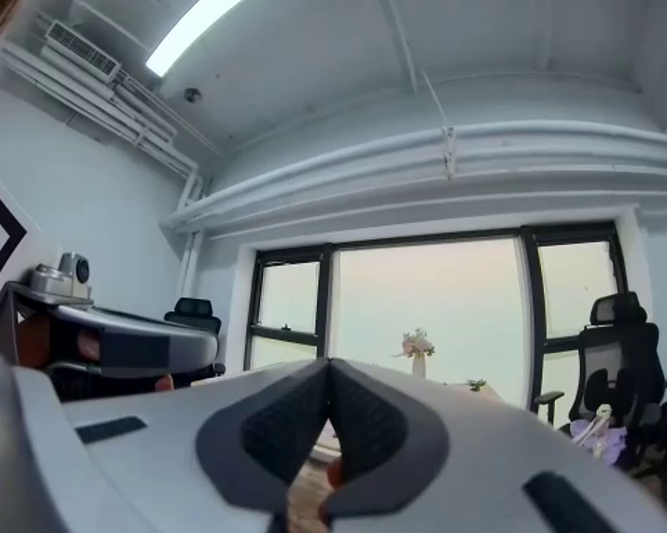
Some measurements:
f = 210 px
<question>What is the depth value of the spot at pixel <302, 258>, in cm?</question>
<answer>Maybe 212.5 centimeters.</answer>
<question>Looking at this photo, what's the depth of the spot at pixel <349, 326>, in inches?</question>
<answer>Approximately 72.1 inches.</answer>
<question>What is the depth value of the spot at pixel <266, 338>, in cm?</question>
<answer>About 214.0 centimeters from the camera.</answer>
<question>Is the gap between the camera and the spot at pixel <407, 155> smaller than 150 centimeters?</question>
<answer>Yes.</answer>
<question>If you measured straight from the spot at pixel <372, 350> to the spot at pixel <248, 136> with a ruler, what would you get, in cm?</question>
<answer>Straight line: 298.0 centimeters.</answer>
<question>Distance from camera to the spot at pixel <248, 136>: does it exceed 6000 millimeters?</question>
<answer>No.</answer>
